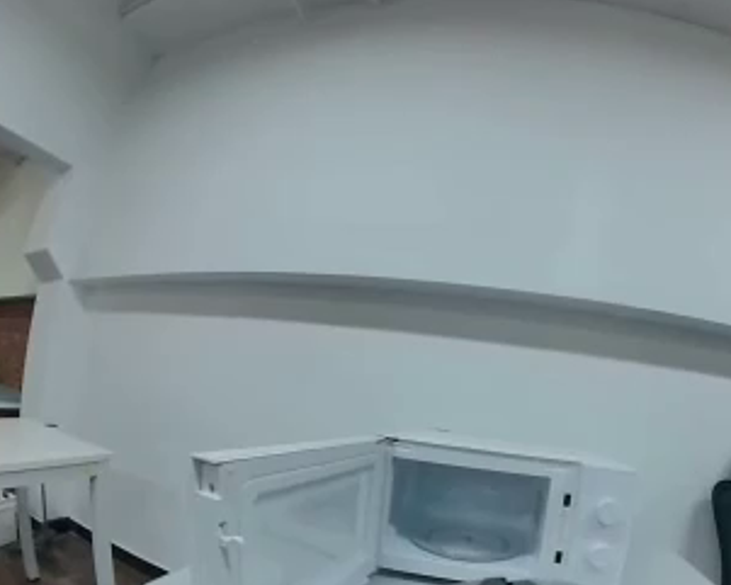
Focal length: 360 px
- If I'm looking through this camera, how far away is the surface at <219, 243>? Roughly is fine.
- 171 cm
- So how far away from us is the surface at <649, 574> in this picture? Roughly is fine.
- 45 cm
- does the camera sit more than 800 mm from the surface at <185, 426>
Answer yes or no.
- yes
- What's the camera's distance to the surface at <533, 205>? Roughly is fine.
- 124 cm
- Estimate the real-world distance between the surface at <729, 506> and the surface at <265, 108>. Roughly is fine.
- 257 cm
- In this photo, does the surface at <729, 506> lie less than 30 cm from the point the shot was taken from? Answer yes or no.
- no
